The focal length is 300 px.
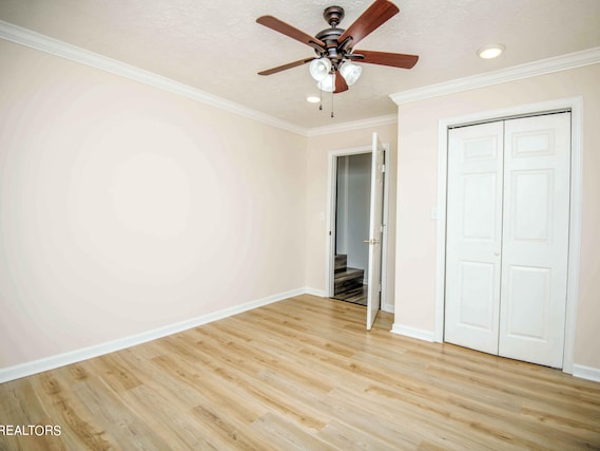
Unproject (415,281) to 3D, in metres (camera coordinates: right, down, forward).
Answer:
(1.23, 0.59, 3.21)

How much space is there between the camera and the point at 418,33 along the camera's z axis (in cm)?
216

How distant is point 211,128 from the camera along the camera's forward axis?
3535 millimetres

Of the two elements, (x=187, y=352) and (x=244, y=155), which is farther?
(x=244, y=155)

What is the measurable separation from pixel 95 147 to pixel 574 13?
11.9ft

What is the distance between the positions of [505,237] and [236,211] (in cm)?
291

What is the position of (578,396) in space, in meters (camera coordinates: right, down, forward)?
(2.00, 1.22, 2.16)

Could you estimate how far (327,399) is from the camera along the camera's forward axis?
6.96 ft

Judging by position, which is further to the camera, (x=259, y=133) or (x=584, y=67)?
(x=259, y=133)

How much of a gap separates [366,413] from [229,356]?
132 cm

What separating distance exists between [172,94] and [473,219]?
10.7ft

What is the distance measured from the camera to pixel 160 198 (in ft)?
10.2

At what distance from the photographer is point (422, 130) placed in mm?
3156

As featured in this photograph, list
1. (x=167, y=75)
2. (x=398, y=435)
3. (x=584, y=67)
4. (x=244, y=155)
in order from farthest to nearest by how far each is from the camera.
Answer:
(x=244, y=155) → (x=167, y=75) → (x=584, y=67) → (x=398, y=435)

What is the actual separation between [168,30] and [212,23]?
0.36m

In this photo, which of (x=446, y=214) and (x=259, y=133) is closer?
(x=446, y=214)

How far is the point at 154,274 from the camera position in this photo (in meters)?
3.11

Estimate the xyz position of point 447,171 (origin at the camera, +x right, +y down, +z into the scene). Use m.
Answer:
(1.49, -0.54, 3.05)

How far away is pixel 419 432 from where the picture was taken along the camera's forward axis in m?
1.80

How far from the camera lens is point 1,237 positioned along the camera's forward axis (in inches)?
88.6

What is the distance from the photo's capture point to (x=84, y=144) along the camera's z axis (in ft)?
8.56

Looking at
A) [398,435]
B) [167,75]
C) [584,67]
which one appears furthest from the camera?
[167,75]

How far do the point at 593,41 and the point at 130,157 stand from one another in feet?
12.6
